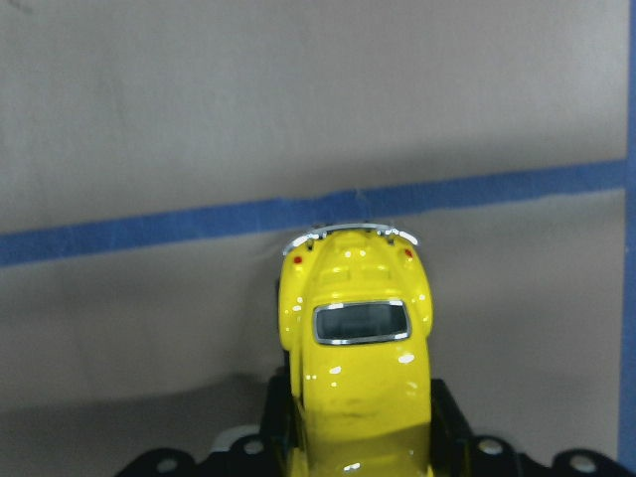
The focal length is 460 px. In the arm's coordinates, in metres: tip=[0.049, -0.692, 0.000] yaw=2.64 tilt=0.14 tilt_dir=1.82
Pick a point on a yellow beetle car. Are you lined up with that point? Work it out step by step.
Yellow beetle car: at (356, 305)
Spot straight below the gripper: (356, 405)
Gap right in the picture ≈ -0.003 m
Gap up in the picture ≈ 0.044 m
Picture right, in the arm's axes = (cos(yaw), sin(yaw)) = (cos(2.64), sin(2.64)) = (-0.877, 0.481)
Picture up, in the arm's axes = (-sin(yaw), cos(yaw)) = (-0.481, -0.877)
Move = gap right * picture right + gap up * picture up = -0.003 * (-0.877, 0.481) + 0.044 * (-0.481, -0.877) = (-0.019, -0.040) m
Goal = tip + move = (0.049, -0.692) + (-0.019, -0.040) = (0.030, -0.732) m
Length of the move = sqrt((-0.019)^2 + (-0.040)^2) = 0.044 m
Lined up (within 0.02 m)? 0.044 >= 0.02, so no
